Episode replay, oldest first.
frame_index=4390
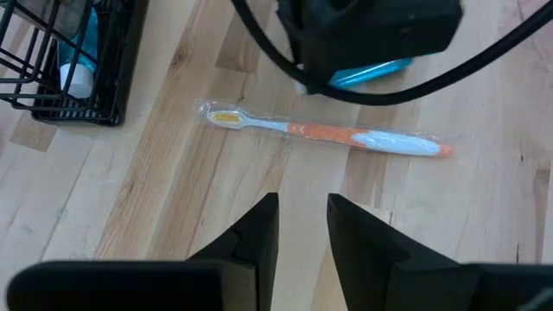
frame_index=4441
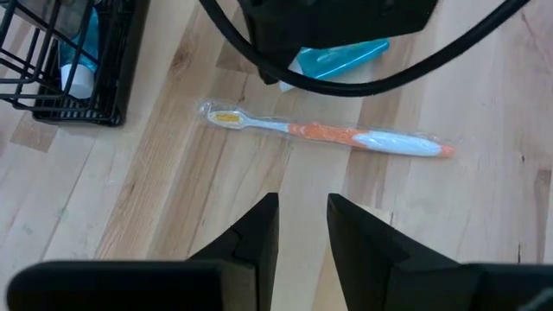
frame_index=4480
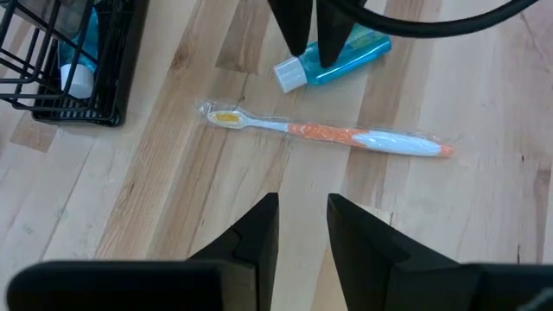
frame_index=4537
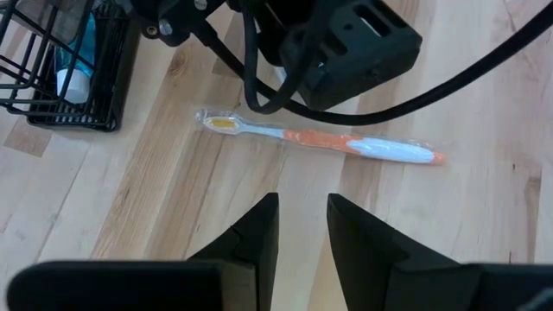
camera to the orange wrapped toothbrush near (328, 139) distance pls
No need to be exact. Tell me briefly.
About 8 inches.

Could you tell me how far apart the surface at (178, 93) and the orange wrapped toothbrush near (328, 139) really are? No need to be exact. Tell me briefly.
About 6 inches apart.

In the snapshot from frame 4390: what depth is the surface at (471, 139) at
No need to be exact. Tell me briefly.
The camera is 8 inches from the surface at (471, 139).

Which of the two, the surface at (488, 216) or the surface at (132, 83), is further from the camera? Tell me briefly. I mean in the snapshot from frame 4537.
Probably the surface at (132, 83).

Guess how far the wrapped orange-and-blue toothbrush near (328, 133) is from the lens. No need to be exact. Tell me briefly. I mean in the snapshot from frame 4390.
The wrapped orange-and-blue toothbrush near (328, 133) sits about 8 inches away.

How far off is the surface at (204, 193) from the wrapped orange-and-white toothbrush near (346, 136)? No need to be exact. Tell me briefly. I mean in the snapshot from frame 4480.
About 5 inches, straight-line.

